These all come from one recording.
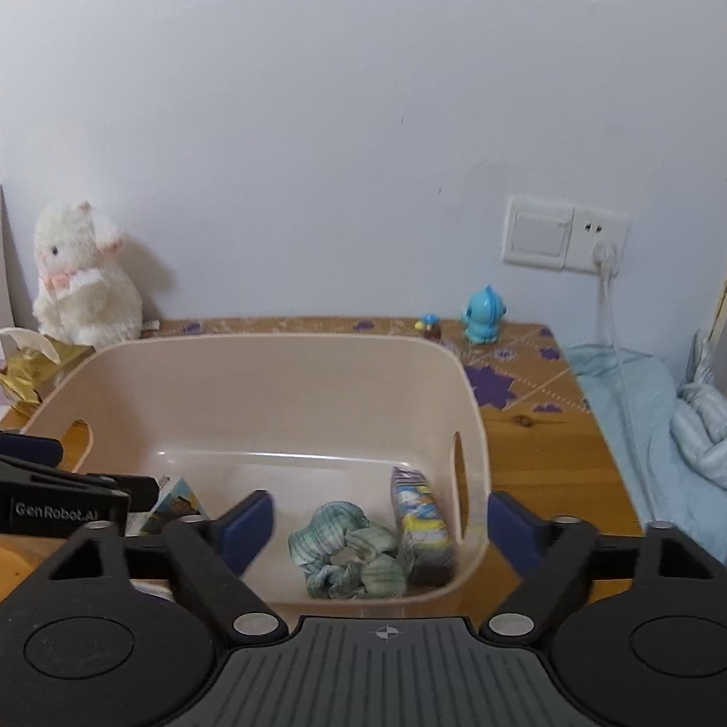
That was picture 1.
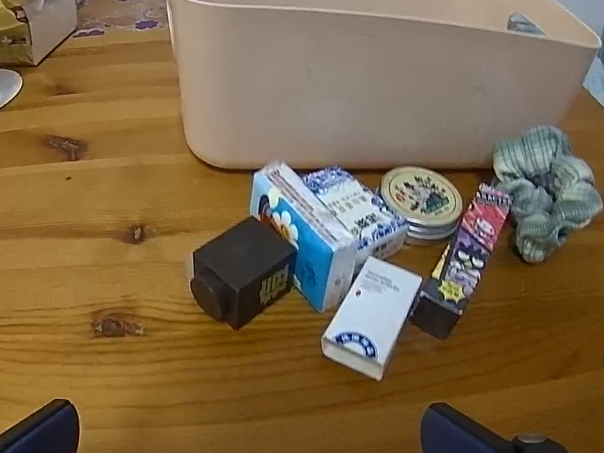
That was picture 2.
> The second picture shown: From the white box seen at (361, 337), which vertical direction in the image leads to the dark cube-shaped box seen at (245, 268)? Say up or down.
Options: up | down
up
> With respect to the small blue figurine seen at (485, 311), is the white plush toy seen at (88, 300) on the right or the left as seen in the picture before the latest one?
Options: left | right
left
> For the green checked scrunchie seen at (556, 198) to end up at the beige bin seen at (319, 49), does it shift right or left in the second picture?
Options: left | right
left
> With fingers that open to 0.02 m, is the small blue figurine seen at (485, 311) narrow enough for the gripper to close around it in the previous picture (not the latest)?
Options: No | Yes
No
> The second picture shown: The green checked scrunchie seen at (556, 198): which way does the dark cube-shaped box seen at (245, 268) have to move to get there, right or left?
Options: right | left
right
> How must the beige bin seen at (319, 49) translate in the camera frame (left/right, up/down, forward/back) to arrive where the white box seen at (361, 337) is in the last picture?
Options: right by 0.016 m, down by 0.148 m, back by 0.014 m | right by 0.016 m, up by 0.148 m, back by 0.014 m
right by 0.016 m, down by 0.148 m, back by 0.014 m
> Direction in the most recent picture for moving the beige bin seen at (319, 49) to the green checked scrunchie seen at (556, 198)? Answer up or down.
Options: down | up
down
